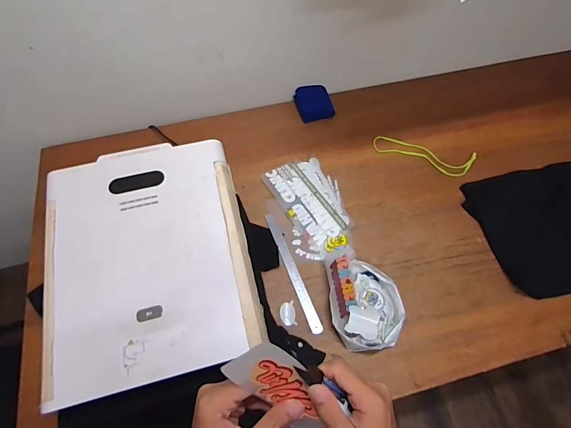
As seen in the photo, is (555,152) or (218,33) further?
(555,152)

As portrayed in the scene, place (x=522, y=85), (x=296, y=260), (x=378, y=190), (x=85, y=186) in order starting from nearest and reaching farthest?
(x=85, y=186), (x=296, y=260), (x=378, y=190), (x=522, y=85)

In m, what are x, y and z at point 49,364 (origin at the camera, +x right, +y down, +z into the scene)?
(-0.426, 0.272, 0.614)

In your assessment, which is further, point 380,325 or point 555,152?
point 555,152

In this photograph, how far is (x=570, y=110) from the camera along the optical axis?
1146 mm

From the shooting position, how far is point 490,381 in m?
1.478

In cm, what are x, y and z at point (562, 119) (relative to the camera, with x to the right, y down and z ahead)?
(93.8, -31.9, 115.2)

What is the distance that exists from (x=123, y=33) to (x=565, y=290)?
1.308 metres

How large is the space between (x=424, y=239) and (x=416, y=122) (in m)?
0.413

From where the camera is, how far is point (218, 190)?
77.5cm

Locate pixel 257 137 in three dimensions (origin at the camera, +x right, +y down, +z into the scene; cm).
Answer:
(-8.8, -24.0, 106.4)

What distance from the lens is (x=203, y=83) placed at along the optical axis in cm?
105.4

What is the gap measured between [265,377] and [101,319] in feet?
1.603

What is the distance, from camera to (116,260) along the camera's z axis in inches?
27.69

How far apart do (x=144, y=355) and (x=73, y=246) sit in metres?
0.279

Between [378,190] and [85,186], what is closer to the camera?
[85,186]

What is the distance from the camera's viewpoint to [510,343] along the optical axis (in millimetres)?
806

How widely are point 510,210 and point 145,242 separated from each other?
3.300 feet

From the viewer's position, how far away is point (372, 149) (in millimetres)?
1052

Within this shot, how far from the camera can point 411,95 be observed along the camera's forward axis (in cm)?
115.3

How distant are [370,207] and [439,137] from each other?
356 millimetres

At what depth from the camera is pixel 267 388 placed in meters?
0.308

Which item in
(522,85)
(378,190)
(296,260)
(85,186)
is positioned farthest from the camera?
(522,85)
